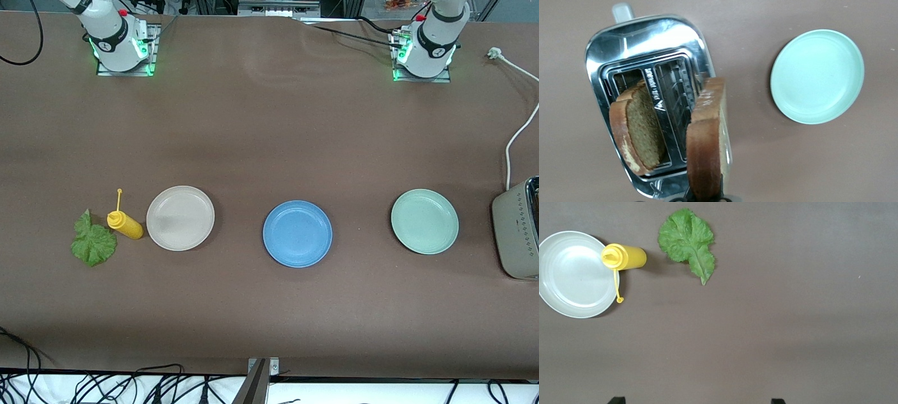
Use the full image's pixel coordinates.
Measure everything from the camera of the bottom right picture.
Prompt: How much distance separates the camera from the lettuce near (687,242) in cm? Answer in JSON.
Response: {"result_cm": 56}

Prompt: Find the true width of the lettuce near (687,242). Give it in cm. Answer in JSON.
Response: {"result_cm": 14}

